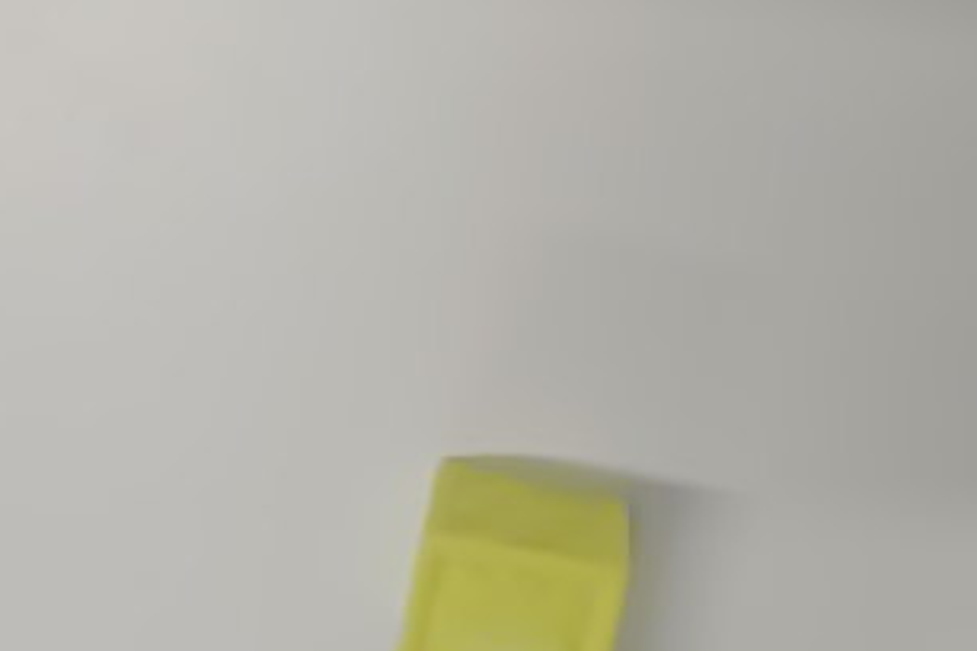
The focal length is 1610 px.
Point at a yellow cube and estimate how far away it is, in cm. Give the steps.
Location: (518, 591)
Edge pixels: (412, 588), (615, 629)
Span in the image = √((615 - 412)² + (629 - 588)²) = 207 px
Physical span ≈ 5.3 cm
Distance from the camera = focal length · physical span / span in the image = 1610 · 5.3 / 207 = 41.2 cm
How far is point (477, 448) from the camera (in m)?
0.452
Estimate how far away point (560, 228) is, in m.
0.435
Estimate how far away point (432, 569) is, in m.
0.407
